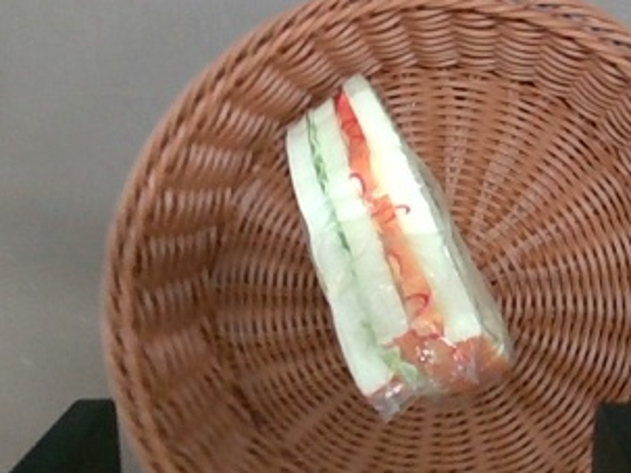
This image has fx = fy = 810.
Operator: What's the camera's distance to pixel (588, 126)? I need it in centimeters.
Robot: about 36.9 cm
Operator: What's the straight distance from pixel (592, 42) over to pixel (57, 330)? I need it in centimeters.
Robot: about 29.4 cm
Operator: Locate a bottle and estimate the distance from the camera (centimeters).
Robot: bottle not found
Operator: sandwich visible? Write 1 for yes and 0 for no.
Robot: 1
